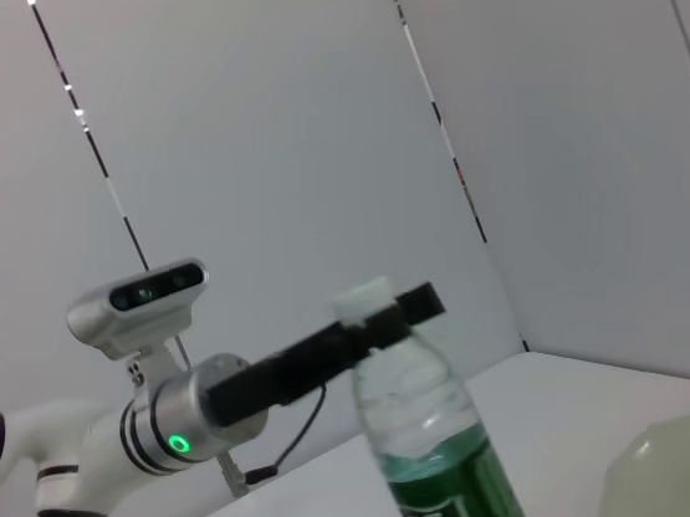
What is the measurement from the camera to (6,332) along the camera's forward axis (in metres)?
0.799

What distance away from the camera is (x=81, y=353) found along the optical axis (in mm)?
824

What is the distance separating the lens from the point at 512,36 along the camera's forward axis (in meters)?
0.733

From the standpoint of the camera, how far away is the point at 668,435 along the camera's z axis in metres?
0.519

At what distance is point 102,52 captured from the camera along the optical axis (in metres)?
0.815

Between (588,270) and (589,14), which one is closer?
(589,14)

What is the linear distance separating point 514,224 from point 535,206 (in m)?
0.059

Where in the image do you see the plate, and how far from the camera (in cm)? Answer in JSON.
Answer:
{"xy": [676, 477], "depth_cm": 50.5}

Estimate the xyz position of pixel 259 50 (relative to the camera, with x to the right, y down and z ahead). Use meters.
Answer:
(-0.099, -0.239, 0.865)

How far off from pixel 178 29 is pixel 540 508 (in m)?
0.612

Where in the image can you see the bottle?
(434, 452)

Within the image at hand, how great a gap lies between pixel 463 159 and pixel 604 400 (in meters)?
0.335

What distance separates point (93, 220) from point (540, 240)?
19.44 inches

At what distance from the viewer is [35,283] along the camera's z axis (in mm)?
807

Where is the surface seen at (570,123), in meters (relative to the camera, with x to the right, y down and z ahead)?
(0.212, -0.127, 0.716)

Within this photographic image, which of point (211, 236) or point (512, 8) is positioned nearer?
point (512, 8)

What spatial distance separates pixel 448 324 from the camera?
37.62 inches

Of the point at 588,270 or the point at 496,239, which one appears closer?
the point at 588,270

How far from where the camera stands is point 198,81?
846mm
